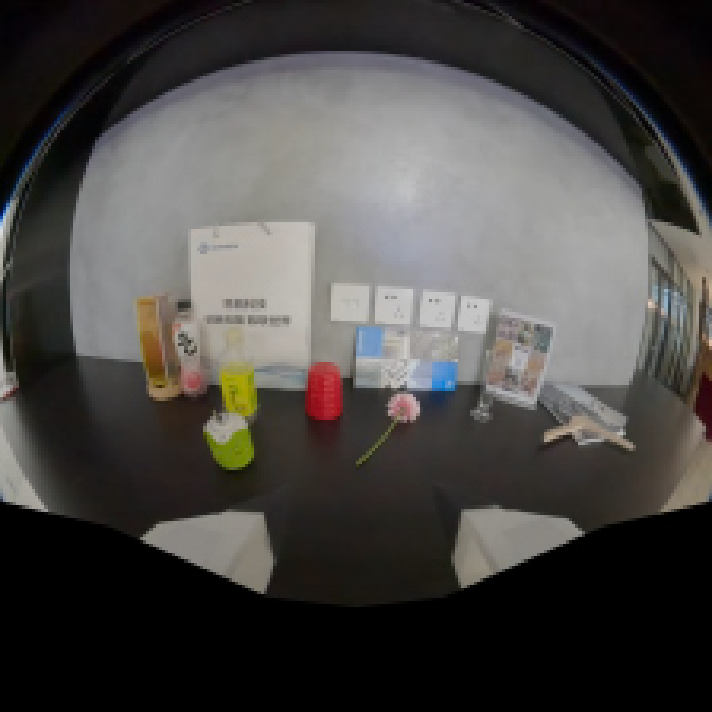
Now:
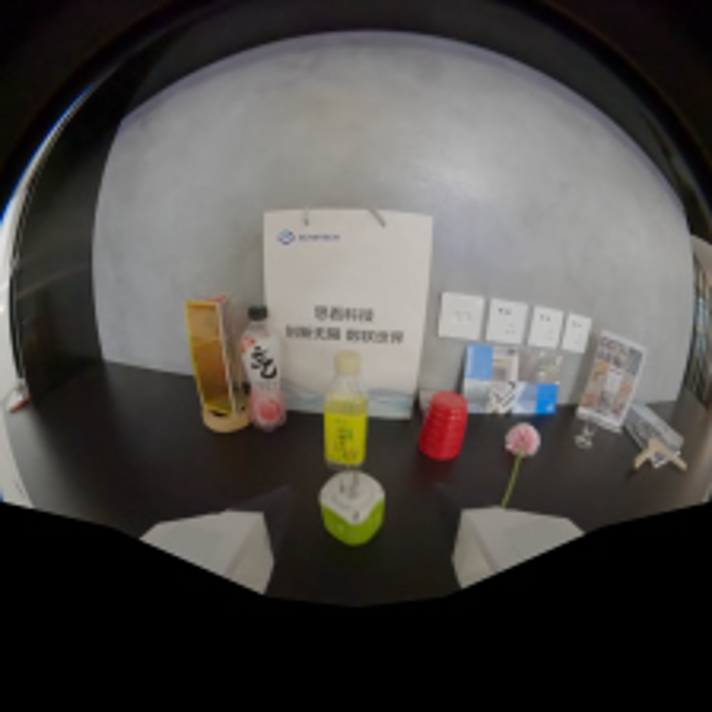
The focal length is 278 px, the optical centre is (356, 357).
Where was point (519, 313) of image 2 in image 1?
[406, 297]
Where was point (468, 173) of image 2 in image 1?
[358, 180]
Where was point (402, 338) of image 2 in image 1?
[289, 321]
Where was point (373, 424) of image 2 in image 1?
[276, 394]
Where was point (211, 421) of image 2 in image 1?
[153, 391]
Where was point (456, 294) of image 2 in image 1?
[343, 284]
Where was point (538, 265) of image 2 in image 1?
[425, 254]
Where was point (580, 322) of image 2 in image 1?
[475, 303]
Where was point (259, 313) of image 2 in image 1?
[184, 305]
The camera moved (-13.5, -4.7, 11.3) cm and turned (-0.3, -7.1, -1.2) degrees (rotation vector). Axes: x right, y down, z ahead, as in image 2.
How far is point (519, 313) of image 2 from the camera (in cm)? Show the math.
Match in image 1: (406, 297)
Lens distortion: too large to triangulate
Depth by eye: about 48.5 cm
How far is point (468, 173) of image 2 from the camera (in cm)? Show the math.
Match in image 1: (358, 180)
Lens distortion: too large to triangulate
Depth by eye: about 40.5 cm
